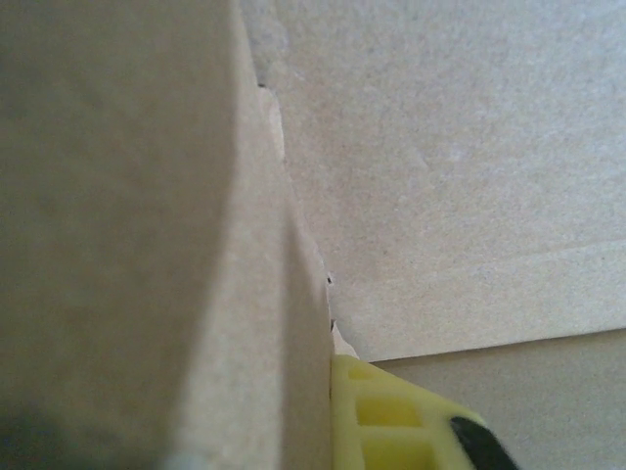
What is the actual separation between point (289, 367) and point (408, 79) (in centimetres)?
6.3

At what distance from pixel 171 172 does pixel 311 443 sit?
46mm

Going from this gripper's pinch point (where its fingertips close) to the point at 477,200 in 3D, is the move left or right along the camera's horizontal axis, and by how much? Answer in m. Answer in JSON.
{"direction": "right", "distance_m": 0.042}

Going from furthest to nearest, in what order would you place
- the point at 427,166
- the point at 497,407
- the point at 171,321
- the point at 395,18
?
the point at 497,407, the point at 427,166, the point at 395,18, the point at 171,321

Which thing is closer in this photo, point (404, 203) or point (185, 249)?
point (185, 249)

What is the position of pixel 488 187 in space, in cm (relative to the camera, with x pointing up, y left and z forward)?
(1.3, -4.6, 10.0)

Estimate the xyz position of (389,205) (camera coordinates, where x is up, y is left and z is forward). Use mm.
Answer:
(8, -20, 105)

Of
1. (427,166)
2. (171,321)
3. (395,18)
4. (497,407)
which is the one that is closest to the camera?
(171,321)

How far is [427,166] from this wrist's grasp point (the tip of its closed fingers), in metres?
0.058

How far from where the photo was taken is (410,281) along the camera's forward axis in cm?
12.4

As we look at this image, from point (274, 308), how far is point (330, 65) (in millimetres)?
51

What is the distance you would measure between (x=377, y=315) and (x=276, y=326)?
0.079 m

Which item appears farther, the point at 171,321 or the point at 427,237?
the point at 427,237

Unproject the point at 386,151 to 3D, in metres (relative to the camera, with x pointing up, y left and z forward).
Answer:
(0.021, -0.017, 0.094)

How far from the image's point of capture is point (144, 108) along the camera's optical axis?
0.044 metres

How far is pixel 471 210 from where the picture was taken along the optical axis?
10.5 centimetres

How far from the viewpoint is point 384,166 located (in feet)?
0.317

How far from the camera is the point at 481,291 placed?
0.416 ft

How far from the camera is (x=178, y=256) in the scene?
0.147 feet

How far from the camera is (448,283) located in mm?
124

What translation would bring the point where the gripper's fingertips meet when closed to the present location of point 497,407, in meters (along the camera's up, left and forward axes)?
(-0.030, -0.066, 0.048)

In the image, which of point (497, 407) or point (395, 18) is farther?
point (497, 407)

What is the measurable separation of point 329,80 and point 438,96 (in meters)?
0.025

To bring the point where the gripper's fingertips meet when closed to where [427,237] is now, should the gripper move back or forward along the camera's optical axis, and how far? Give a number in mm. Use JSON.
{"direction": "forward", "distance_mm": 19}

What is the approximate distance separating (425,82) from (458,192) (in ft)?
0.107

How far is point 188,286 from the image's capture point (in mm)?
45

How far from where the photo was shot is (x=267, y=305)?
0.201 ft
